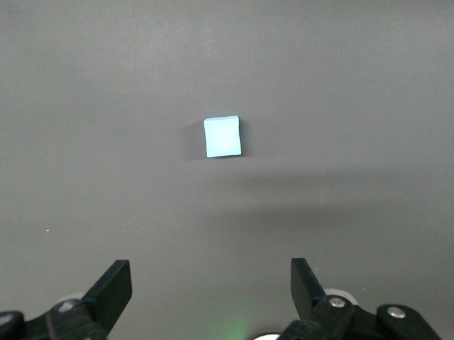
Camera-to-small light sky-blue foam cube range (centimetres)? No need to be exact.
Approximately 45 centimetres

